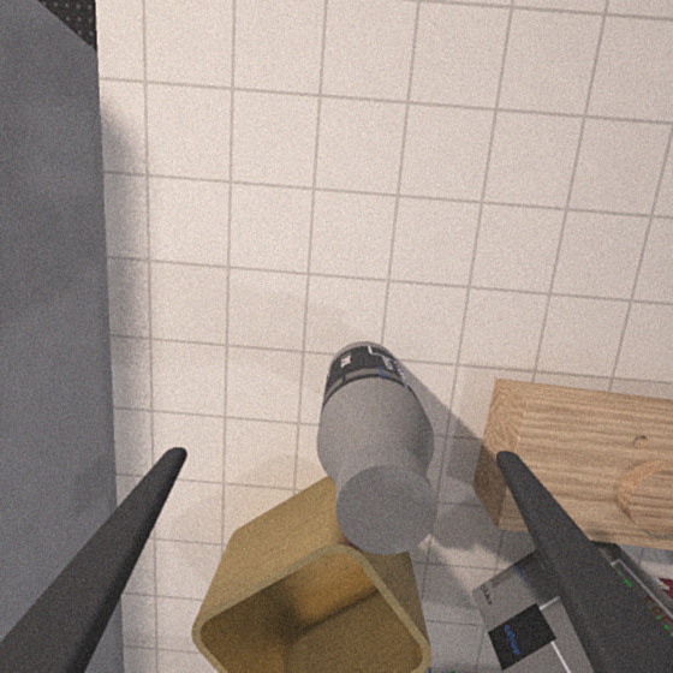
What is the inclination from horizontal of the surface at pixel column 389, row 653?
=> 90 deg
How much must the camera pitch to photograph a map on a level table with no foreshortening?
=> 11 deg
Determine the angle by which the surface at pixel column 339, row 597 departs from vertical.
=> 90 deg
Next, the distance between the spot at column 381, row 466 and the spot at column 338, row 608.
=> 23cm
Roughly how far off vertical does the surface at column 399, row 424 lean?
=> 23 deg
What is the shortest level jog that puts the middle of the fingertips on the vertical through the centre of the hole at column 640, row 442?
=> 17cm
